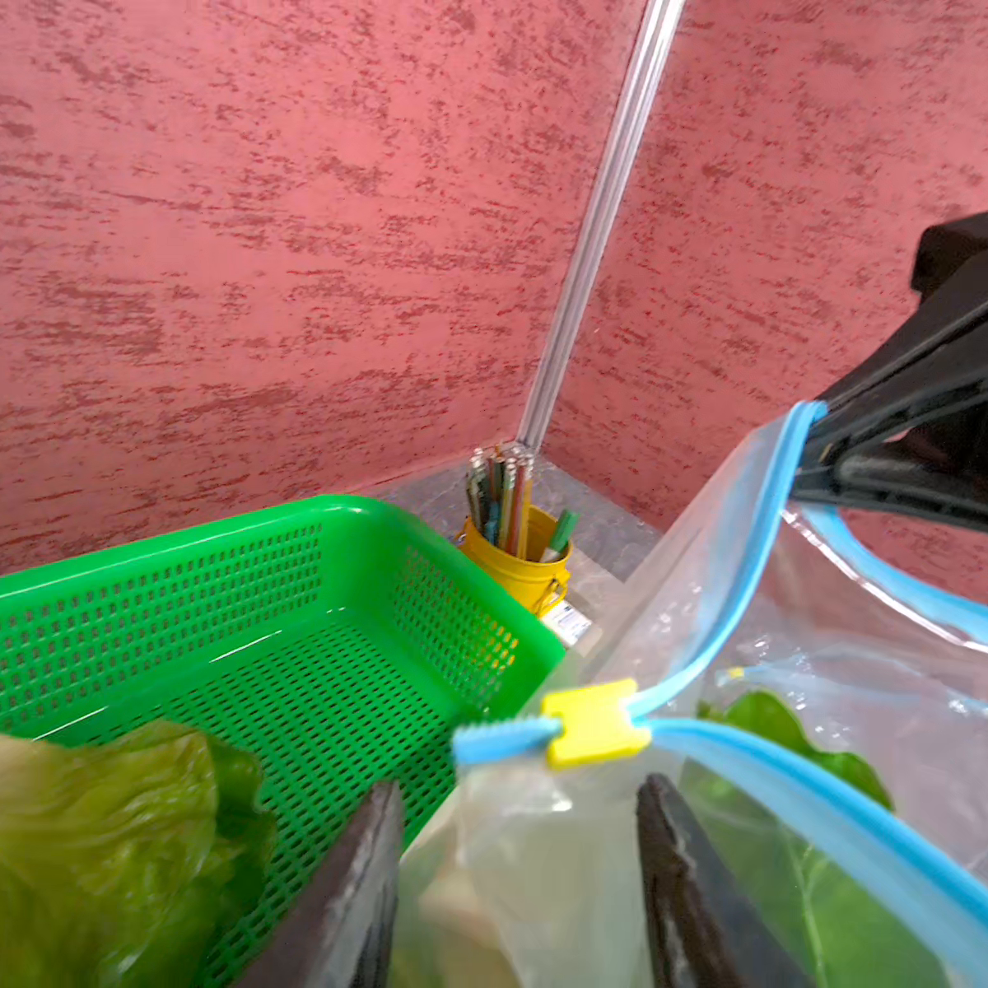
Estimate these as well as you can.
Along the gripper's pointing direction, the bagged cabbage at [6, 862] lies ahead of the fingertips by 7 cm.
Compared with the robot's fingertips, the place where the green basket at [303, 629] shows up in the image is higher.
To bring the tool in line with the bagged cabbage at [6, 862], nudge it left.
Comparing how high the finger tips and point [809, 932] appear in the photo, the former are higher.
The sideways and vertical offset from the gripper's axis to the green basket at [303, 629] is 18 cm to the left and 22 cm down.
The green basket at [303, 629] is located 42 cm from the end effector's fingertips.
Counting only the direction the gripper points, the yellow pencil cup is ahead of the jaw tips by 32 cm.
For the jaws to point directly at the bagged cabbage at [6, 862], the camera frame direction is down.
